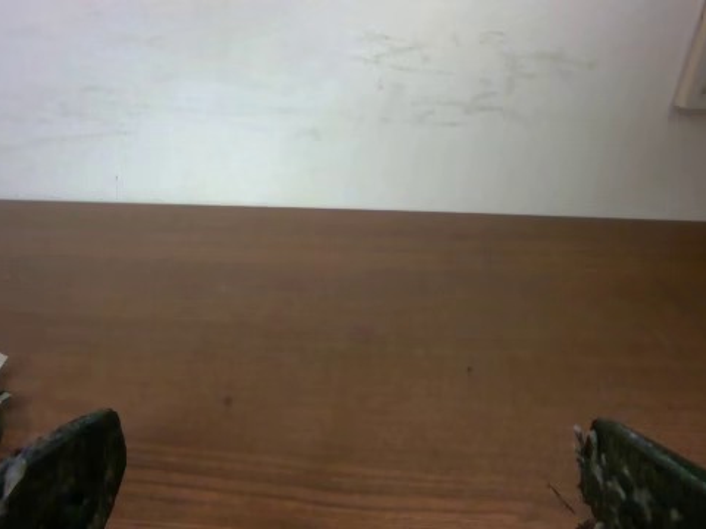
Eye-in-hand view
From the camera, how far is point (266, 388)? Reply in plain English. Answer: The estimated depth of point (266, 388) from the camera is 0.34 meters.
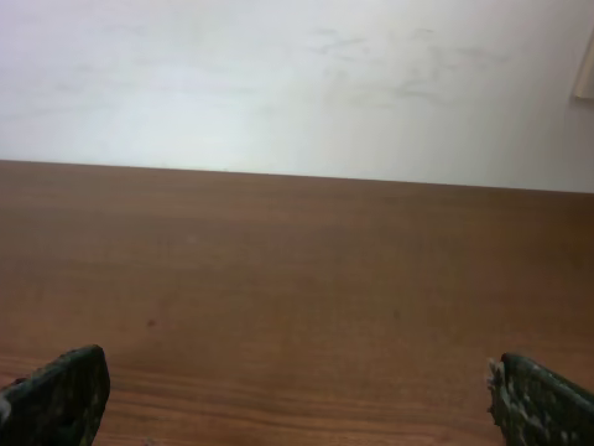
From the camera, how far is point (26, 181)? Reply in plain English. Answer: The estimated depth of point (26, 181) from the camera is 0.58 meters.
